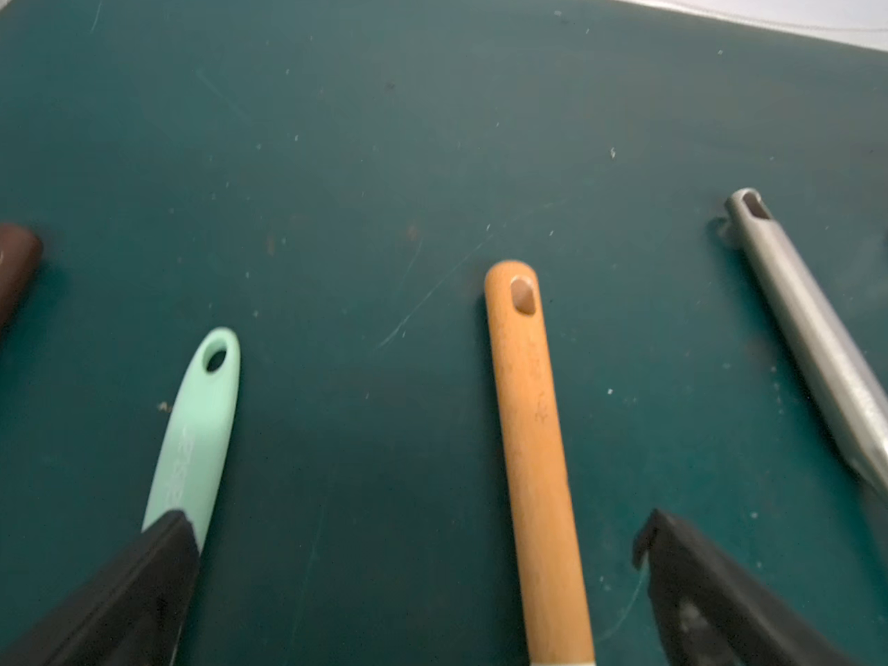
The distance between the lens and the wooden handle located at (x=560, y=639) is 12.4 centimetres.
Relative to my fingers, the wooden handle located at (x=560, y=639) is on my right.
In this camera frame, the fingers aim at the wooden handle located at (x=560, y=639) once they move down.
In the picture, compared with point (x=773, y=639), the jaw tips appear higher.
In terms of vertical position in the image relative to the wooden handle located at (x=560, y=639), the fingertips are further up.
